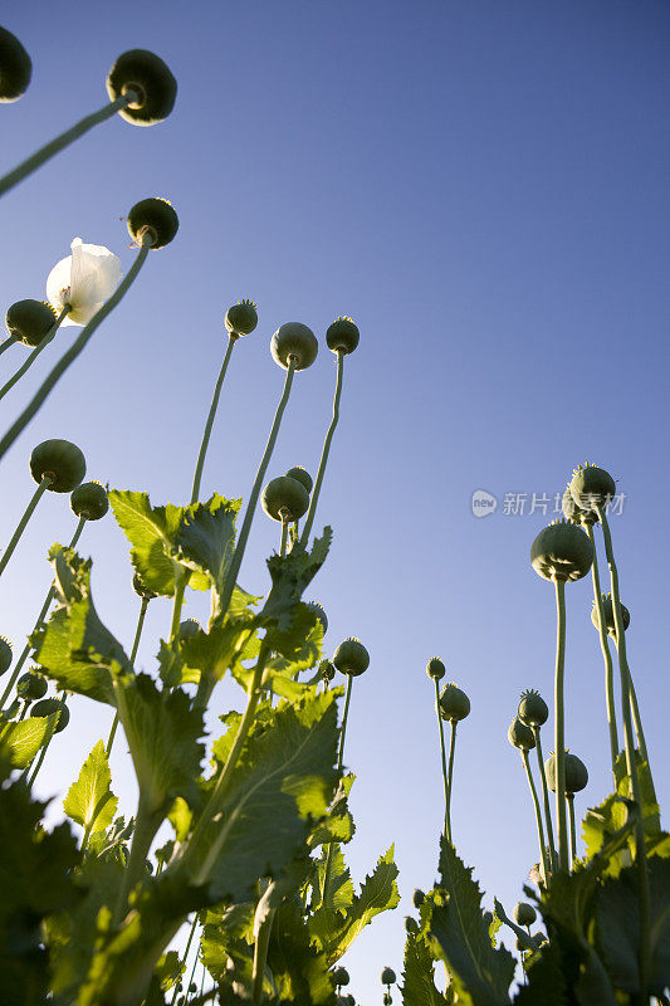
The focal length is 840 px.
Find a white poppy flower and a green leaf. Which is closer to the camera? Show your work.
White poppy flower: pixel (83, 281), depth ~ 73.9 cm
Green leaf: pixel (273, 799), depth ~ 45.1 cm
Comparison: 45.1 < 73.9
Answer: green leaf
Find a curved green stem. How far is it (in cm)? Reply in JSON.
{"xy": [560, 724], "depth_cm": 51.0}
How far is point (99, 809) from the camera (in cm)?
59.4
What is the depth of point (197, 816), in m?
0.452
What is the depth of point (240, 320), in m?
0.789
